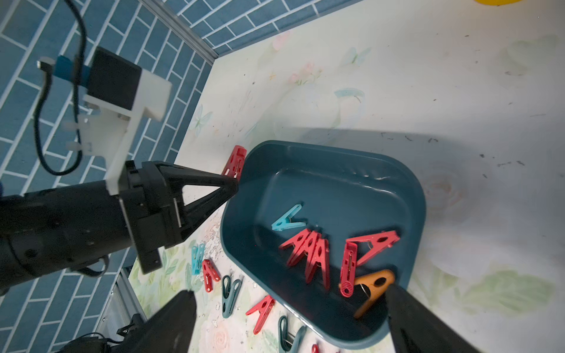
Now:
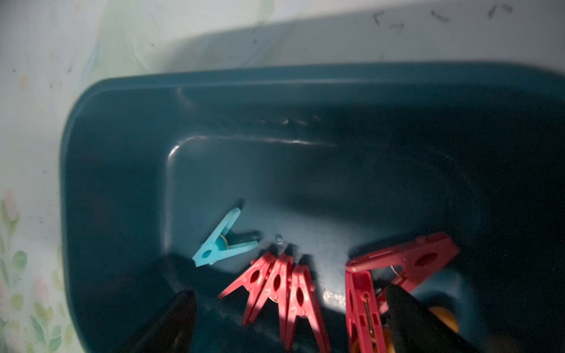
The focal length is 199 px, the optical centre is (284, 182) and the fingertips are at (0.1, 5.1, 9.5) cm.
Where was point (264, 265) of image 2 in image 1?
[306, 233]
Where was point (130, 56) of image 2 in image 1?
[270, 130]
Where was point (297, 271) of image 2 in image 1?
[321, 239]
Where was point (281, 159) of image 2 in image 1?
[327, 186]
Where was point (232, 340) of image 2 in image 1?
[279, 273]
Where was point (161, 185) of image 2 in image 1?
[266, 187]
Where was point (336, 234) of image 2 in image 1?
[345, 225]
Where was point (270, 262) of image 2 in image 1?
[309, 232]
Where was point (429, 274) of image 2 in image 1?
[383, 246]
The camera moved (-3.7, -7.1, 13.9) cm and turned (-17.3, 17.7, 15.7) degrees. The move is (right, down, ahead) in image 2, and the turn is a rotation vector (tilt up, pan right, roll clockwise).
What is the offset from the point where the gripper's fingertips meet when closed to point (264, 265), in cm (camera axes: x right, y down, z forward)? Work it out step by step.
Same point in image 1: (306, 233)
Lens distortion: small
With the camera's turn undone = (306, 233) rotated by (17.3, -17.7, -15.7) degrees = (249, 173)
Disparity in y = 173 − 265 = -92 px
Pixels from centre = 173 − 182 = -9 px
Depth = (focal length × move down − pixels from centre × move ahead) ÷ disparity = (199 × (-7.1) − (-9) × 13.9) ÷ (-92) = (-1412.9 − (-125.1)) ÷ (-92) = -1287.8 ÷ (-92) = 14.0 cm
Right of the camera ≈ -1.4 cm
Down from the camera ≈ 5.4 cm
Offset = (right, down, depth) − fingertips = (-1.4, 5.4, 14.0) − (0.1, 5.1, 9.5) = (-1.5, 0.3, 4.5) cm
Between the fingers? no
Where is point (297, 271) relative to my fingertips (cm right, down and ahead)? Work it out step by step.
Same point in image 1: (321, 239)
Lens distortion: small
With the camera's turn undone = (321, 239) rotated by (17.3, -17.7, -15.7) degrees = (264, 174)
Disparity in y = 174 − 271 = -97 px
Pixels from centre = 174 − 182 = -8 px
Depth = (focal length × move down − pixels from centre × move ahead) ÷ disparity = (199 × (-7.1) − (-8) × 13.9) ÷ (-97) = (-1412.9 − (-111.2)) ÷ (-97) = -1301.7 ÷ (-97) = 13.4 cm
Right of the camera ≈ 0.8 cm
Down from the camera ≈ 5.6 cm
Offset = (right, down, depth) − fingertips = (0.8, 5.6, 13.4) − (0.1, 5.1, 9.5) = (0.7, 0.5, 3.9) cm
Between the fingers? no
